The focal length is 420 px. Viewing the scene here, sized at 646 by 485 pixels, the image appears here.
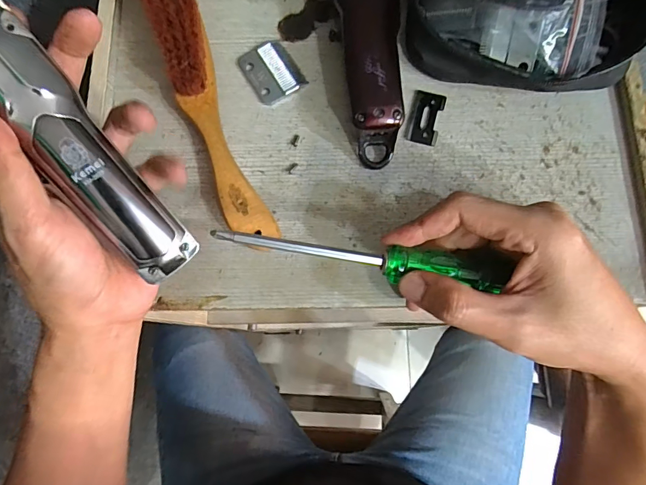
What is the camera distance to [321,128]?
1.022ft

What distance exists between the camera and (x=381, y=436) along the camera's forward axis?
1.976 feet

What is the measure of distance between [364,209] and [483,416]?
1.424 feet

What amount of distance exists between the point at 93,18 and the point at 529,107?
0.940ft

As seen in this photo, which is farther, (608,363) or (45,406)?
(45,406)

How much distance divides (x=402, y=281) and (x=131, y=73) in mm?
261

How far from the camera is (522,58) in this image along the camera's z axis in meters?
0.295

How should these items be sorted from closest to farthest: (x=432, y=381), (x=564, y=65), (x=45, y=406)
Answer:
(x=45, y=406) → (x=564, y=65) → (x=432, y=381)

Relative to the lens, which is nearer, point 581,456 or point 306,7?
point 581,456

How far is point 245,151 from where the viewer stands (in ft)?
1.014

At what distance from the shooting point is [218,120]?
30.4 cm

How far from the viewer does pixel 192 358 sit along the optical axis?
0.625 metres

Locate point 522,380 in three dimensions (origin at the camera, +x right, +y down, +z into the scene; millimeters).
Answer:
(302, 208, 639)

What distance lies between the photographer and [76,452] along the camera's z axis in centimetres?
26.9

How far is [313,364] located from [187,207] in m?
0.918

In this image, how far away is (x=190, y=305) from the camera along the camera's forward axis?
28.8 cm

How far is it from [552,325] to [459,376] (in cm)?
44.9

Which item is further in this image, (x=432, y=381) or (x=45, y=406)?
(x=432, y=381)

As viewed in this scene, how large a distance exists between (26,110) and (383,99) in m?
0.197

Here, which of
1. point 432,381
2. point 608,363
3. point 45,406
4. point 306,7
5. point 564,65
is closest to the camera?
point 608,363

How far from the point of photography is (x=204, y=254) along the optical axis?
294 mm

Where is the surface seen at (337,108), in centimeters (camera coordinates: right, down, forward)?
(1.1, -10.0, 31.4)

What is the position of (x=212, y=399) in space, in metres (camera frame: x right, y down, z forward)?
(-0.154, 0.218, 0.588)
